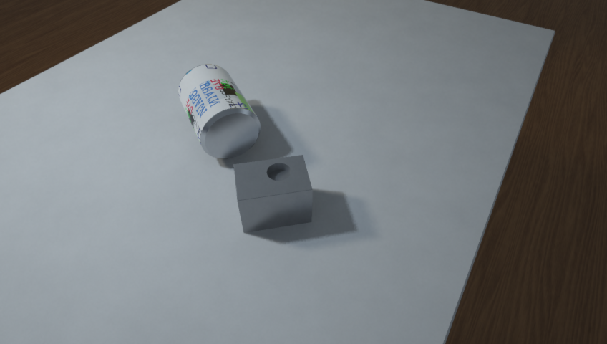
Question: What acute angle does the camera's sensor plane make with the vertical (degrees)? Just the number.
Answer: 47

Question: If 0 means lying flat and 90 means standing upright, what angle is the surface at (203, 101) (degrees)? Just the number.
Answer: 29

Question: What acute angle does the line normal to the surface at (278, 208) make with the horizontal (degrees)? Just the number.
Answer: 0

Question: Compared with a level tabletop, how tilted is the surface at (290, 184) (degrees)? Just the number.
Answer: 0

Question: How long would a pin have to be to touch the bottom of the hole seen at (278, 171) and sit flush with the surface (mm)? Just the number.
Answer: 10

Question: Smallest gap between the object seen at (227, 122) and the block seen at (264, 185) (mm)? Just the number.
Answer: 60

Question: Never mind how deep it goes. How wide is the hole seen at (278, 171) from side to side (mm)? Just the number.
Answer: 25

